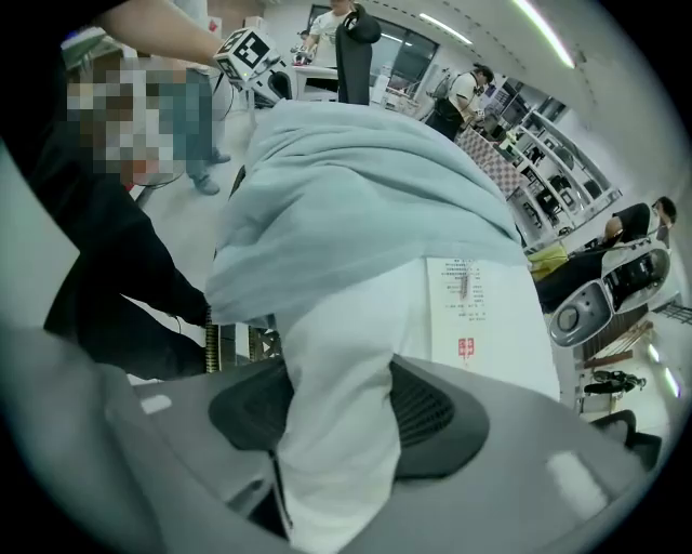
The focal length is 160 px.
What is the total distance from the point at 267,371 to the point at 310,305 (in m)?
0.043

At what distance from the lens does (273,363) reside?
75mm

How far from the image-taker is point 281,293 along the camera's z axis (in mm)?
97

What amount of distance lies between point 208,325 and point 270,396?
0.158 meters

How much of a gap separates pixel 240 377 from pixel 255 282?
0.189 feet

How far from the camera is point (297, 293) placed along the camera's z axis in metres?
0.097

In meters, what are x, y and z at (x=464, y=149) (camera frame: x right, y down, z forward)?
(1.643, -1.774, 1.616)

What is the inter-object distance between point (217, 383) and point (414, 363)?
0.294 feet

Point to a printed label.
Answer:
(462, 315)

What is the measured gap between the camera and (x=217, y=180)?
105.1 centimetres

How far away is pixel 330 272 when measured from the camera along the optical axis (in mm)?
98

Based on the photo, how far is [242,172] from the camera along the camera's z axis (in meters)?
0.250

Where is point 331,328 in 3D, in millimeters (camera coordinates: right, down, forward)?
(-8, 28, 87)

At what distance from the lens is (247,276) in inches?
3.76

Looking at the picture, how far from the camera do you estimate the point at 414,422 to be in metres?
0.062
